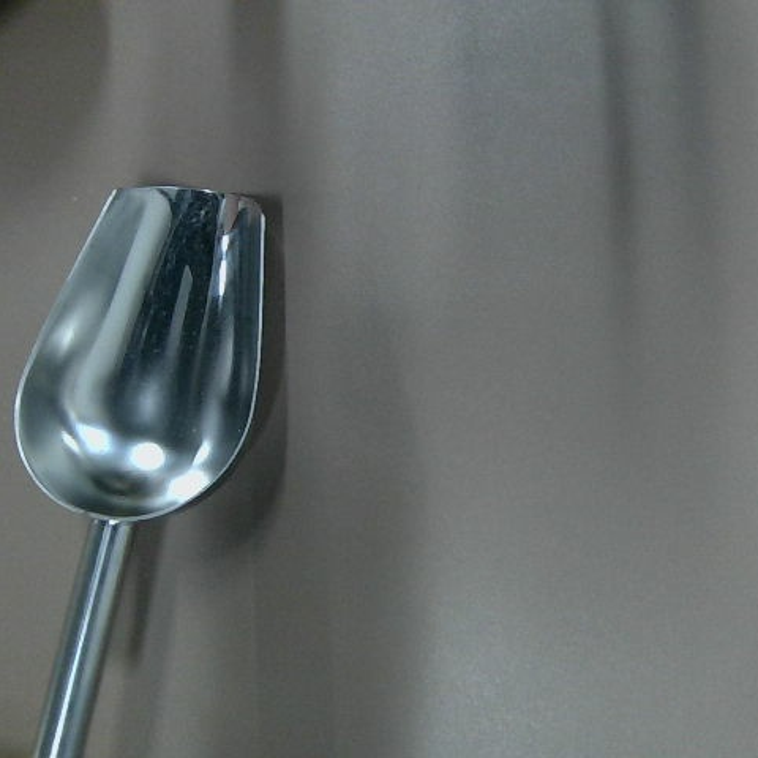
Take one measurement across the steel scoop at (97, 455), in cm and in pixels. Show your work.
Actual span ≈ 7.5 cm
Opposite edges: (14, 416), (193, 502)
Span in the image = √((193 - 14)² + (502 - 416)²) = 199 px
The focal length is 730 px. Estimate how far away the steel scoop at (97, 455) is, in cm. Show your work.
Depth = focal length · actual span / span in the image = 730 · 7.5 / 199 = 27.5 cm
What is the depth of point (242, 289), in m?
0.307
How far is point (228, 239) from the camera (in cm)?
30.8
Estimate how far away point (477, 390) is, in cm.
31.3
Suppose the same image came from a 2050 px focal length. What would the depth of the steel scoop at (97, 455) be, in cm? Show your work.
Depth = focal length · actual span / span in the image = 2050 · 7.5 / 199 = 77.3 cm
